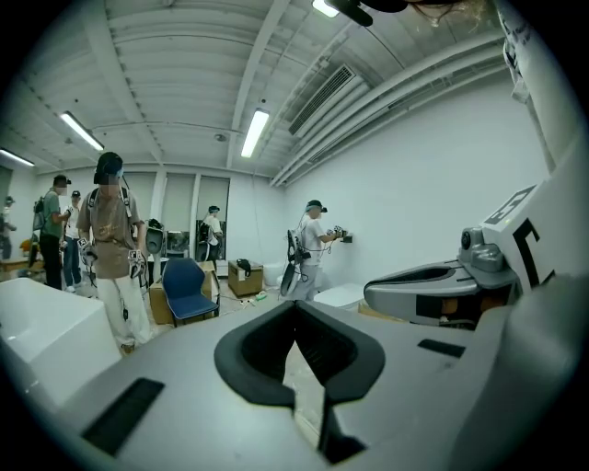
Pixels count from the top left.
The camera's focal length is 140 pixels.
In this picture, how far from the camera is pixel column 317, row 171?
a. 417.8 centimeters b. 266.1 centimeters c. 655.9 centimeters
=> b. 266.1 centimeters
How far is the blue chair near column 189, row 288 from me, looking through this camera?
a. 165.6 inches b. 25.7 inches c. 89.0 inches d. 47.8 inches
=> d. 47.8 inches
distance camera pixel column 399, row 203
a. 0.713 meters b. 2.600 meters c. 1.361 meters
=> c. 1.361 meters
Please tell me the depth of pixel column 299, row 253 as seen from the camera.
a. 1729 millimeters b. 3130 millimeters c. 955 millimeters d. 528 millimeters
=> a. 1729 millimeters
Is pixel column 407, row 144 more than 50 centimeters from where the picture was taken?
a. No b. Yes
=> b. Yes
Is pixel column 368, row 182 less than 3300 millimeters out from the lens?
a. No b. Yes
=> b. Yes
